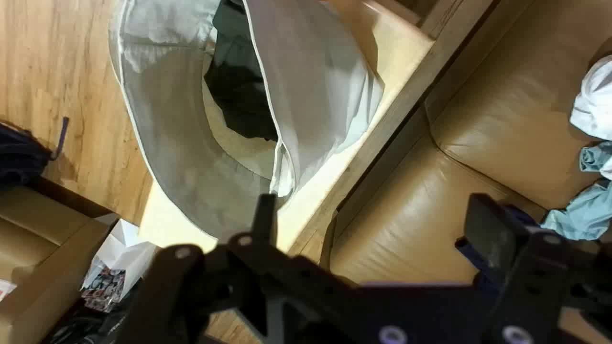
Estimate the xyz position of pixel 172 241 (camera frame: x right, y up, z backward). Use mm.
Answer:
(-495, -252, -1287)

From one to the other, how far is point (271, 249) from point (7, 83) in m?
1.980

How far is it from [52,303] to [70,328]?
351 mm

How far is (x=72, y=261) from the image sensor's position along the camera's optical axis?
64.62 inches

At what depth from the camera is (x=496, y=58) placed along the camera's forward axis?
837 mm

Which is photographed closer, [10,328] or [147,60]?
[147,60]

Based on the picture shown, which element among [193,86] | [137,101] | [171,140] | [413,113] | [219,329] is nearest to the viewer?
[137,101]

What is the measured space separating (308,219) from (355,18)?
0.609 metres

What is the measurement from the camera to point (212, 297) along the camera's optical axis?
0.113 metres

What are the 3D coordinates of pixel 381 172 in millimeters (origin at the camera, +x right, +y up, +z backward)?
(259, 3, -1234)

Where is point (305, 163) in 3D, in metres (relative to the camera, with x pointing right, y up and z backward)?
(-0.004, 0.017, -0.577)

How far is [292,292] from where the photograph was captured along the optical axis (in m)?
0.086

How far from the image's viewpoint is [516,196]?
0.933m

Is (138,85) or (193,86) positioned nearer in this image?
(138,85)

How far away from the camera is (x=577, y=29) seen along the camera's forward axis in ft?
2.274

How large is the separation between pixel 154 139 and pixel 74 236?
1.447m

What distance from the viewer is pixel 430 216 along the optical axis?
1.009m

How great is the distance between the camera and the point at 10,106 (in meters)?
1.612

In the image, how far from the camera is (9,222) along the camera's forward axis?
1.592 meters

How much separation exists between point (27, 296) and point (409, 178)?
62.44 inches

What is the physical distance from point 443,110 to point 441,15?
351 millimetres

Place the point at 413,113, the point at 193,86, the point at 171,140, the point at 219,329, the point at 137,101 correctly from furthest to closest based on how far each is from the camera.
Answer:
the point at 219,329 > the point at 413,113 > the point at 193,86 > the point at 171,140 > the point at 137,101
